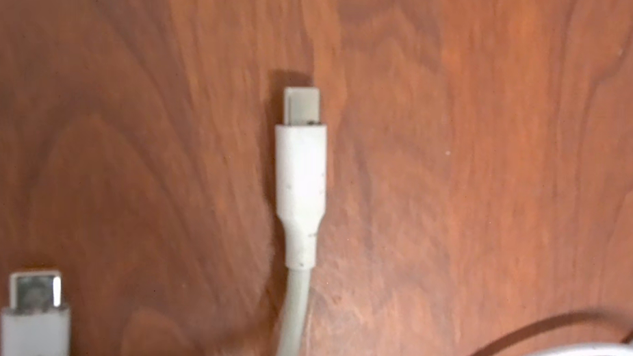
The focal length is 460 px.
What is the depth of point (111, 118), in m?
0.087
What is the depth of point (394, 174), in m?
0.113
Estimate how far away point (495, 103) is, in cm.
11.9
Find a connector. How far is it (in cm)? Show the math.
Location: (300, 137)
Endpoints: (276, 178), (326, 178)
Size in the image = 326 − 276 = 50 px
Real size ≈ 1.1 cm
Distance = focal length × real size / size in the image = 460 × 1.1 / 50 = 10.1 cm
